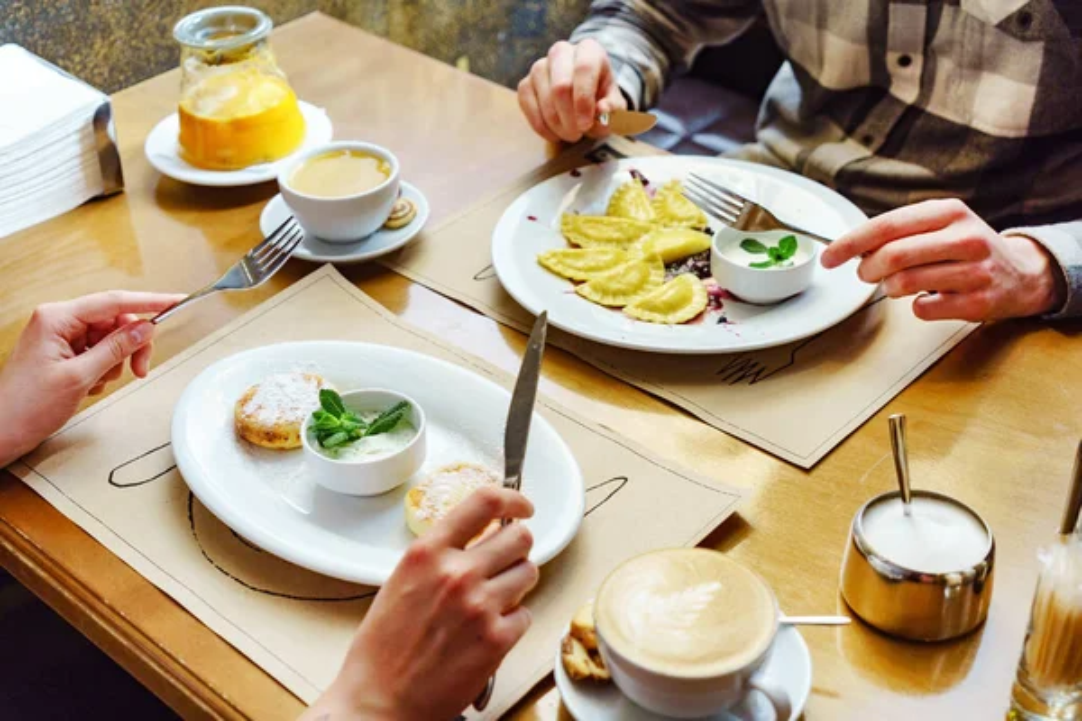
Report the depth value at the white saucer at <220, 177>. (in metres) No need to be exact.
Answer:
1.38 m
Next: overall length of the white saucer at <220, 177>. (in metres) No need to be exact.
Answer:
0.14 m
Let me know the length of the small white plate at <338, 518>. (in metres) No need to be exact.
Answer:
0.24 m
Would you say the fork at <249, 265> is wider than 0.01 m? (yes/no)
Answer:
Yes
